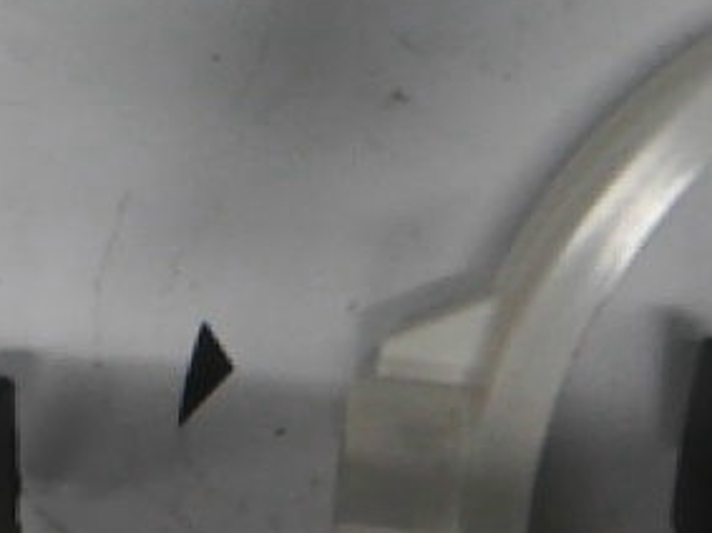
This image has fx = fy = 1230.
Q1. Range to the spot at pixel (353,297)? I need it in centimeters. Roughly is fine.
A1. approximately 13 cm

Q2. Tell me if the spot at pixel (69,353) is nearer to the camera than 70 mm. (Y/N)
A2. N

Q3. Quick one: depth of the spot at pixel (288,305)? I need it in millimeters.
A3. approximately 132 mm

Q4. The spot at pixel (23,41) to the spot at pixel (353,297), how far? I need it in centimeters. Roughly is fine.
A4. approximately 4 cm

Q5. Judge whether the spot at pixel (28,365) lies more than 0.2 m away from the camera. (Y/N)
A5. N

